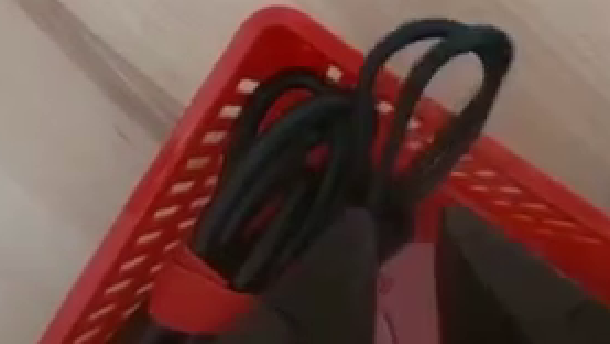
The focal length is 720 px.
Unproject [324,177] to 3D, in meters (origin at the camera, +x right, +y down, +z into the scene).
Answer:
(0.005, 0.001, 0.157)

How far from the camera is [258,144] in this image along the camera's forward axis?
0.154 meters

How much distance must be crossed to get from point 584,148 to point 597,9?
40 mm

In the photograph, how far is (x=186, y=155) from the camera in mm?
154

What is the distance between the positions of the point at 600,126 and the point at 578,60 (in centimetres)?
2.0

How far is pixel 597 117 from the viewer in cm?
20.3

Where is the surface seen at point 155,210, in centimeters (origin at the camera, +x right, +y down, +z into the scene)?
(-3.2, 0.8, 15.8)

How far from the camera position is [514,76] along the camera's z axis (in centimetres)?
20.3

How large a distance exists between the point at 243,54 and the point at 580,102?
4.28 inches

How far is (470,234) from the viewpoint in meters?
0.093

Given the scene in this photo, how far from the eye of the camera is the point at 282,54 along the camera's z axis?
151 mm

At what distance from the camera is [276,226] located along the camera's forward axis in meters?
0.160

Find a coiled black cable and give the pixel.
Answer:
[335,144]

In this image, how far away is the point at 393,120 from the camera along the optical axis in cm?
14.2

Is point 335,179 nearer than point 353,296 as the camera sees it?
No

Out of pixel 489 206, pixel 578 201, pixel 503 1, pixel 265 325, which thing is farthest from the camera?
pixel 503 1

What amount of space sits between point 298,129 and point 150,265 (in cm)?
4.9

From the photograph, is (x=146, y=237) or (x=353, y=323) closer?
(x=353, y=323)
